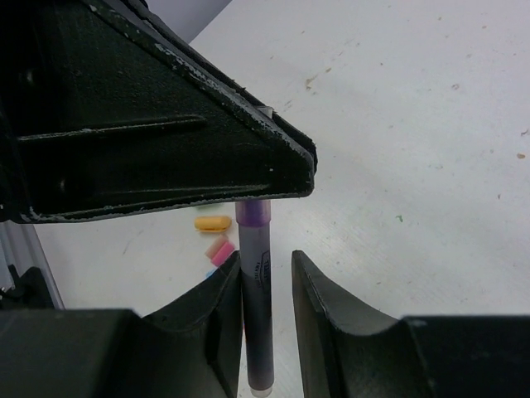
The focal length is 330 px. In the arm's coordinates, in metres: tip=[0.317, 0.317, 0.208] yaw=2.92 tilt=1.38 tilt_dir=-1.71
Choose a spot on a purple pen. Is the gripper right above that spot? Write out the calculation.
Purple pen: at (252, 213)
Spot straight below the gripper: (268, 243)
Offset right in the image ≈ 0.012 m (as if seen from straight overhead; perspective puts the point's pixel left of the landing spot)
Offset up in the image ≈ -0.007 m (as if seen from straight overhead; perspective puts the point's pixel above the landing spot)
Image right, in the arm's axes = (cos(yaw), sin(yaw)) = (cos(2.92), sin(2.92)) = (-0.976, 0.220)
Image up, in the arm's axes = (-sin(yaw), cos(yaw)) = (-0.220, -0.976)
Move = offset right × image right + offset up × image up = 0.012 × (-0.976, 0.220) + (-0.007) × (-0.220, -0.976) = (-0.010, 0.009) m
Goal = tip + move = (0.317, 0.317) + (-0.010, 0.009) = (0.307, 0.326) m
Distance to move = √((-0.010)² + 0.009²) = 0.013 m
Lined up (within 0.02 m)? 0.013 < 0.02, so yes
